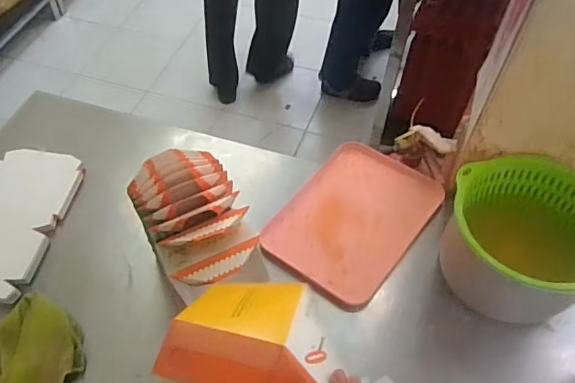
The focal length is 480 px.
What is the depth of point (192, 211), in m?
0.493
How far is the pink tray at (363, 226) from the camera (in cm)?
86.5
